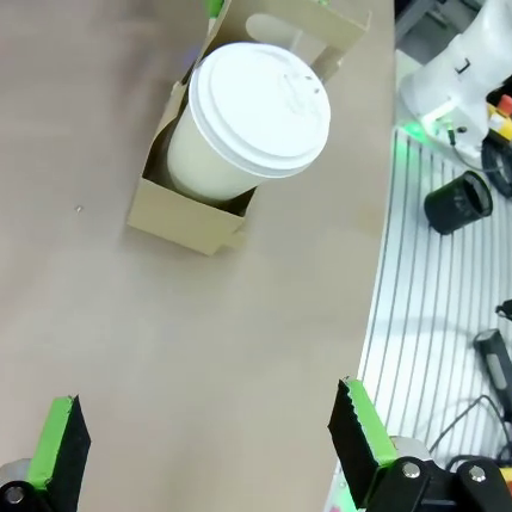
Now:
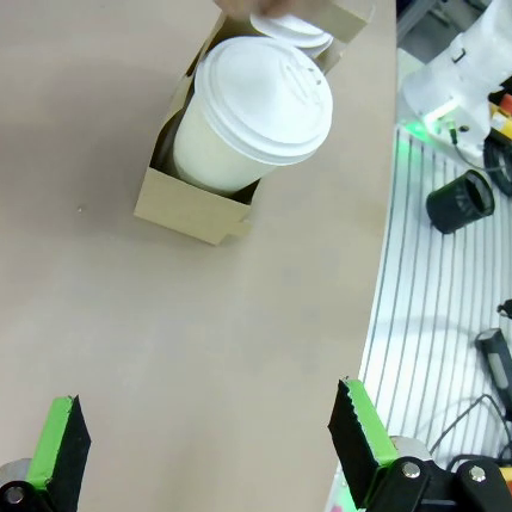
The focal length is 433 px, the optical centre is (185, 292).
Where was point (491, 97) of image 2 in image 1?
[489, 98]
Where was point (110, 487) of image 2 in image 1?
[109, 490]
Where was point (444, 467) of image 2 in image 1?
[443, 467]
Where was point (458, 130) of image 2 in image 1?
[456, 131]
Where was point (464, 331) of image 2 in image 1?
[463, 331]
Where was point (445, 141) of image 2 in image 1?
[443, 142]
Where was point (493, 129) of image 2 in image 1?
[491, 130]
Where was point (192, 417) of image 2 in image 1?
[191, 420]
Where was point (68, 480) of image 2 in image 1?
on the gripper
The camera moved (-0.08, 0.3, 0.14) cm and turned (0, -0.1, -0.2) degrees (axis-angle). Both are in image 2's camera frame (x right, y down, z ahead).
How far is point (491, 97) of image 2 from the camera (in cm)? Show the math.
In image 1: (489, 98)
Lens distortion: too large to triangulate
Depth ≈ 72.2 cm
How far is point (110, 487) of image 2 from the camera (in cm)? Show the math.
In image 1: (109, 490)
Lens distortion: too large to triangulate
Depth ≈ 33.1 cm
